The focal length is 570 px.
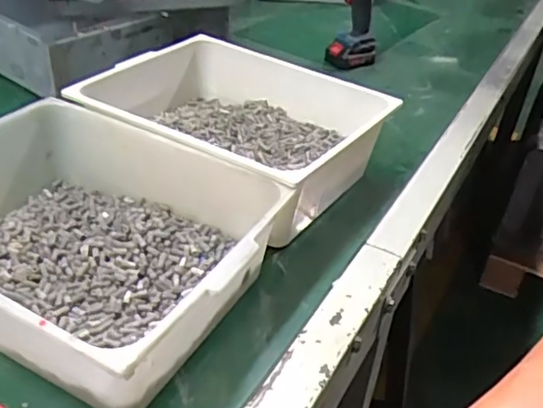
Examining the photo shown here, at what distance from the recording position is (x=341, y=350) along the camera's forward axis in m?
0.553

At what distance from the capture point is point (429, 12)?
1522 millimetres

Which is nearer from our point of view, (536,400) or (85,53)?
(536,400)

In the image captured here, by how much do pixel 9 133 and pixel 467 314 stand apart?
1410mm

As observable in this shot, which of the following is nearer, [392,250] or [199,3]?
[392,250]

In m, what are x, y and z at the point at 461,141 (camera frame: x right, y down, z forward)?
(0.304, -0.100, 0.917)

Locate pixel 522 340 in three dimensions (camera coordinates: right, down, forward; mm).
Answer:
(728, 397, 1656)

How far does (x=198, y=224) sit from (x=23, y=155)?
242 mm

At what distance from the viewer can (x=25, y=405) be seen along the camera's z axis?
490 mm

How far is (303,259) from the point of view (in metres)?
0.678

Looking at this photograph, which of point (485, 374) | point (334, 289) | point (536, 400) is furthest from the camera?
point (485, 374)

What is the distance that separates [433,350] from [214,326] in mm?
1333

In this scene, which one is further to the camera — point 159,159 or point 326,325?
point 159,159

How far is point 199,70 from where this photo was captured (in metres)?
0.923

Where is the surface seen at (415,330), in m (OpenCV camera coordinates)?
(0.435, 0.383, 1.732)

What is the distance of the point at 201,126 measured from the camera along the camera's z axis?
2.798 ft

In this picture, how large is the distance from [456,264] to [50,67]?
126.1 cm

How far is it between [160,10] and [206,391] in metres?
0.766

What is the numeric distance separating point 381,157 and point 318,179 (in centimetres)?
22.2

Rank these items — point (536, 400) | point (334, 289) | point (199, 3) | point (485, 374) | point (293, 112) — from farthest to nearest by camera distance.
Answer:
point (485, 374)
point (199, 3)
point (293, 112)
point (334, 289)
point (536, 400)

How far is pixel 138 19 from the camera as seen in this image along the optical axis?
41.51 inches

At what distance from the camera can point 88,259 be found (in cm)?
61.8

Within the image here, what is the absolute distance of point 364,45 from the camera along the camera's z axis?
3.770 feet
